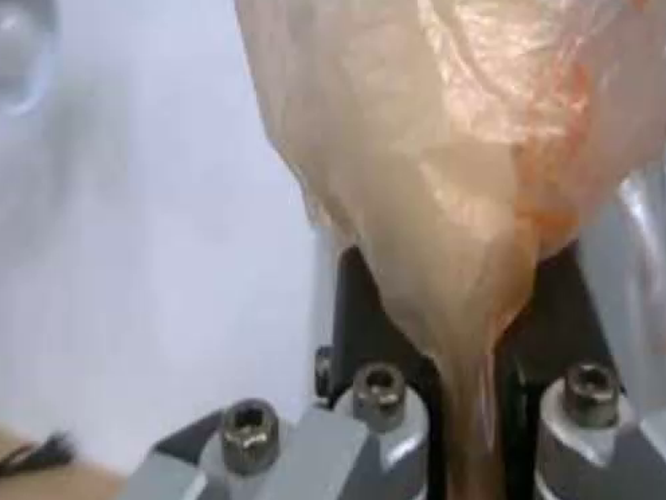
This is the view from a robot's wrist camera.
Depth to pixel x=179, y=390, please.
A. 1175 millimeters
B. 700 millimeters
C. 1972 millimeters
B
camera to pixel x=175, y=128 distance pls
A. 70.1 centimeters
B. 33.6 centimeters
A
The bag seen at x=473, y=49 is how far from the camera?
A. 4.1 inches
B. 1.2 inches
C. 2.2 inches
A
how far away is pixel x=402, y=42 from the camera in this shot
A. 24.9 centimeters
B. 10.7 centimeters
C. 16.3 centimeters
B
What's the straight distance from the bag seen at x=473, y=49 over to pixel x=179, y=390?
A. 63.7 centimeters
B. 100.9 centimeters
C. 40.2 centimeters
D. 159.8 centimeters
A
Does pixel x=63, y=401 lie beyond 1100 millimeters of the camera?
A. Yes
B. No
B
